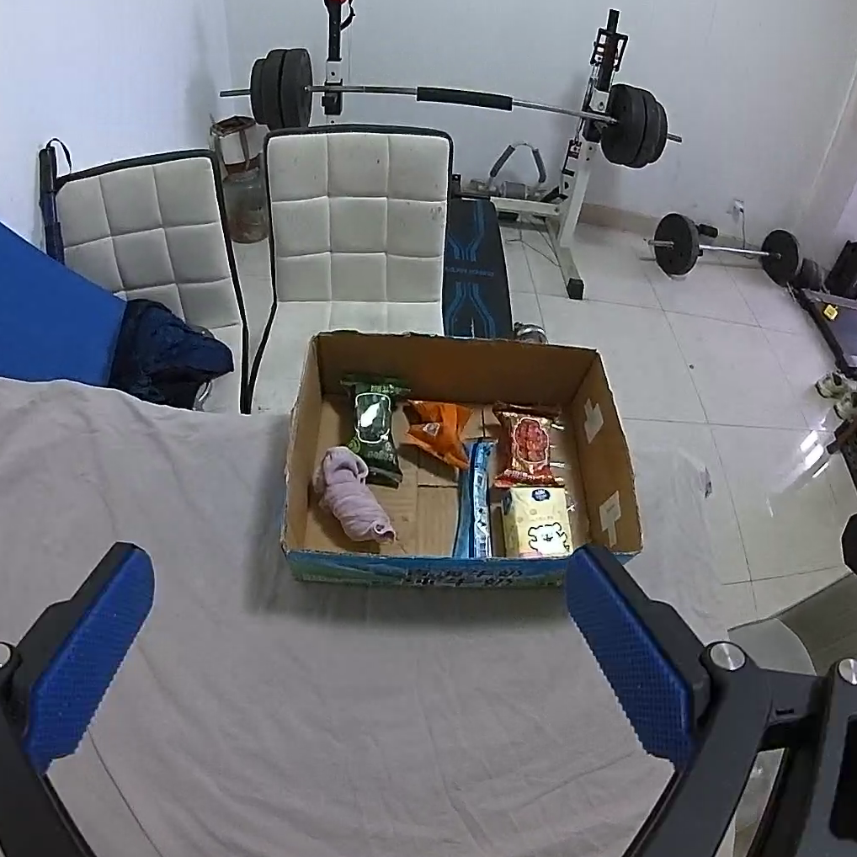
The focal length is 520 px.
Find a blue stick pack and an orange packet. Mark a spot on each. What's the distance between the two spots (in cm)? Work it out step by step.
Blue stick pack: pixel (476, 511), depth ≈ 50.3 cm
Orange packet: pixel (437, 429), depth ≈ 53.6 cm
Offset in the image plane ≈ 8.8 cm
Depth offset = 53.6 - 50.3 = 3.3 cm
Distance = √(offset in the image plane² + depth offset²) = √(8.8² + 3.3²) = 9.4 cm
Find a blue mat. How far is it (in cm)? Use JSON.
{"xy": [8, 304], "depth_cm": 69.5}
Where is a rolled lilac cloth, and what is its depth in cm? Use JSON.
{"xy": [353, 497], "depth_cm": 48.2}
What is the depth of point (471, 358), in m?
0.552
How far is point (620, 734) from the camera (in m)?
0.369
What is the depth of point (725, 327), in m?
1.683
